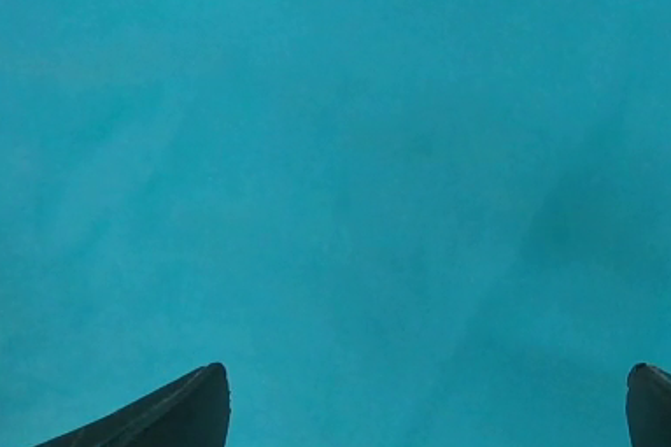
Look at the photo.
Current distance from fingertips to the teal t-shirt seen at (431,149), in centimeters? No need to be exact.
I estimate 12 cm.

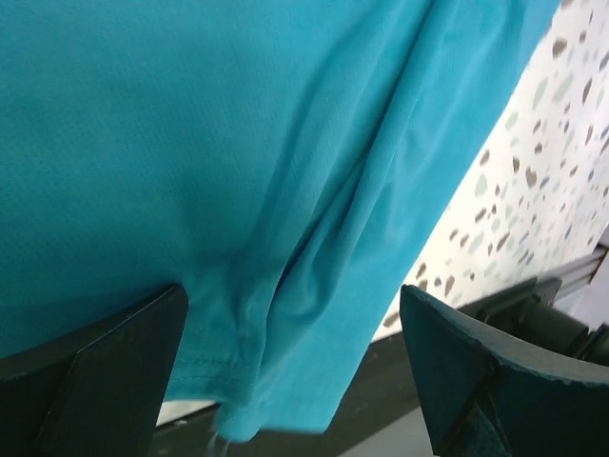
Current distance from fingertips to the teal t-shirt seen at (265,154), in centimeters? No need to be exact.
I estimate 5 cm.

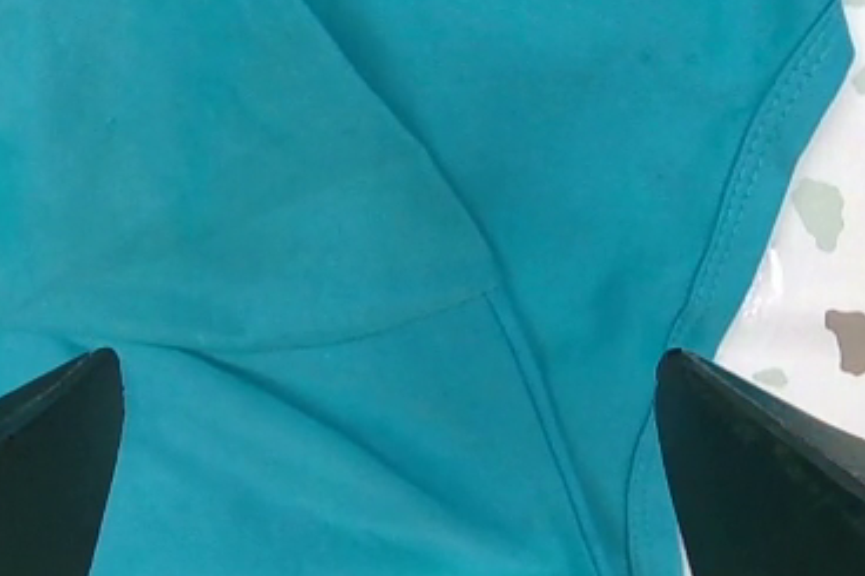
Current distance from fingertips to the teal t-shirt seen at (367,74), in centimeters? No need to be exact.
I estimate 10 cm.

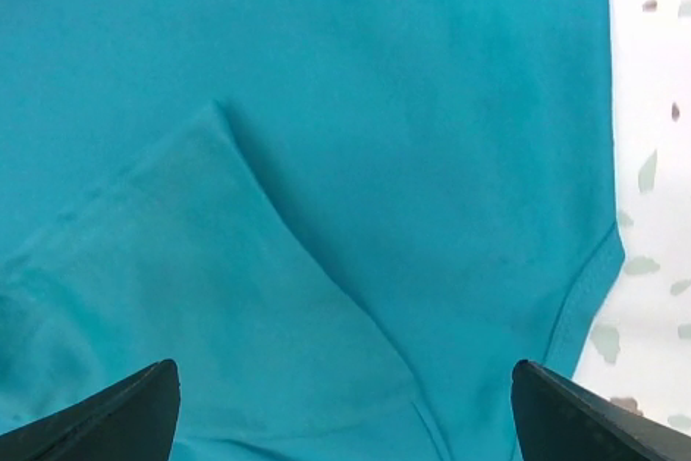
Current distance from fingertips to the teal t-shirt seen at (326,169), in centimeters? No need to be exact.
I estimate 10 cm.

